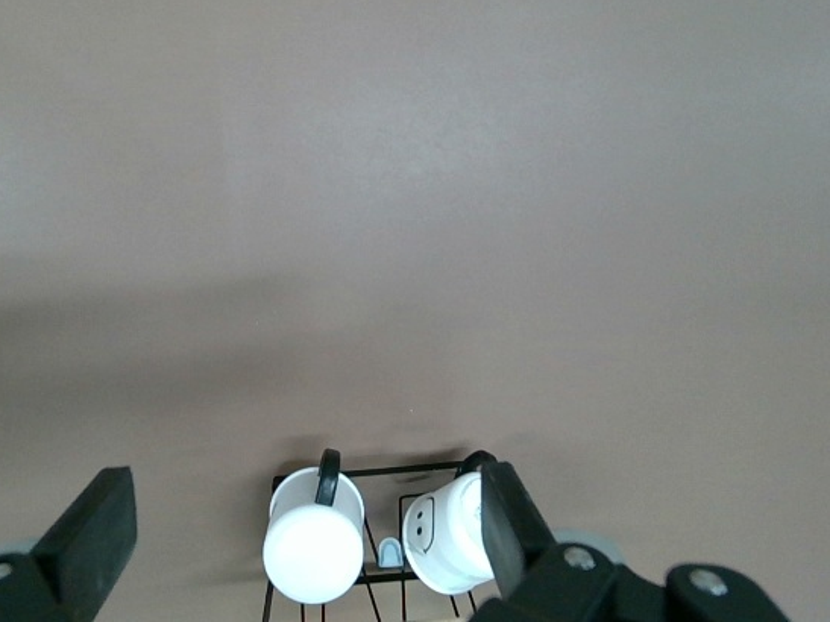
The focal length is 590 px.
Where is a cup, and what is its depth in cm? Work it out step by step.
Pixel: (316, 542)
Endpoints: (269, 526), (361, 526)
Apparent span = 361 - 269 = 92 px
True span: about 8.1 cm
Depth = focal length * true span / apparent span = 590 * 8.1 / 92 = 51.9 cm
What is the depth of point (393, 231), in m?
0.617
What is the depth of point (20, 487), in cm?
64.0
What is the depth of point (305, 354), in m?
0.631
